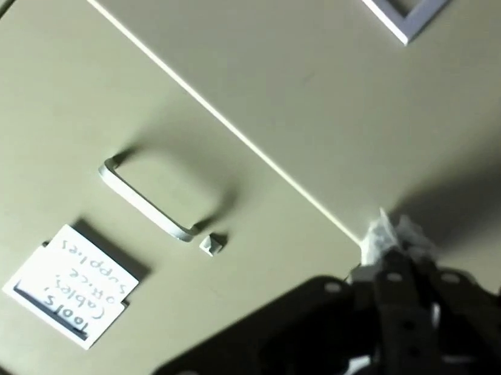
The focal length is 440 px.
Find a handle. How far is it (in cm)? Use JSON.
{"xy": [185, 233], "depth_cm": 37.6}
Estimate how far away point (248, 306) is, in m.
0.42
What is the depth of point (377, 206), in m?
0.19
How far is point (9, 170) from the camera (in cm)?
37.5
